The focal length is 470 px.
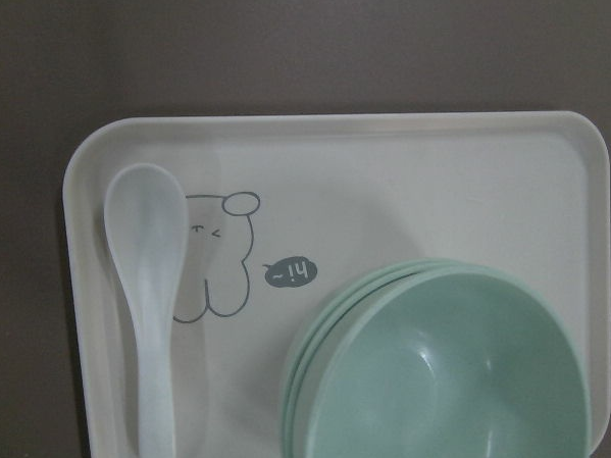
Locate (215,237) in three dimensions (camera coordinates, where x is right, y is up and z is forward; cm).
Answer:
(-4.5, -0.4, 23.9)

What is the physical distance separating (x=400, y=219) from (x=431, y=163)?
0.122 ft

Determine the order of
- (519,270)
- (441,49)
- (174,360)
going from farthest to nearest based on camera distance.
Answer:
(519,270) → (441,49) → (174,360)

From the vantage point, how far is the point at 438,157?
0.27 m

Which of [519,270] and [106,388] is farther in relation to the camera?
[519,270]

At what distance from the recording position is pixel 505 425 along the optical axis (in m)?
0.26

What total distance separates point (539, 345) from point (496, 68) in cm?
15.9

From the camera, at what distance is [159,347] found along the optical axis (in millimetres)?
219

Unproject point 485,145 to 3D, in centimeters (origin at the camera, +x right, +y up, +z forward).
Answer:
(10.6, 4.9, 28.0)

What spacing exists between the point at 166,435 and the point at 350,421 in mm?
92

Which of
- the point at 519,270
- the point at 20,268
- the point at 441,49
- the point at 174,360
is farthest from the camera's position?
the point at 519,270

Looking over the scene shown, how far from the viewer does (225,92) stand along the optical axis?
237 millimetres

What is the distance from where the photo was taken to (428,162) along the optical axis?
27.0cm

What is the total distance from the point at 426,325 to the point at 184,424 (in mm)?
136

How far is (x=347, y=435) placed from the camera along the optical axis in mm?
246

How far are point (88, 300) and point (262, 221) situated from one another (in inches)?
3.54

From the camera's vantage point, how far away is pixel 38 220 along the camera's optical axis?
0.22m

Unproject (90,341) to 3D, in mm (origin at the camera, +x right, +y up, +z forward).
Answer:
(-99, -52, 218)

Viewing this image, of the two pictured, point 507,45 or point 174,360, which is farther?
point 507,45

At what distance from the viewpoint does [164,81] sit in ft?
0.75

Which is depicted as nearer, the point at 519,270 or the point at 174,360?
the point at 174,360

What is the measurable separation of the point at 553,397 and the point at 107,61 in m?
0.28

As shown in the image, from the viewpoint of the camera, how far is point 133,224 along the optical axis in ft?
0.70
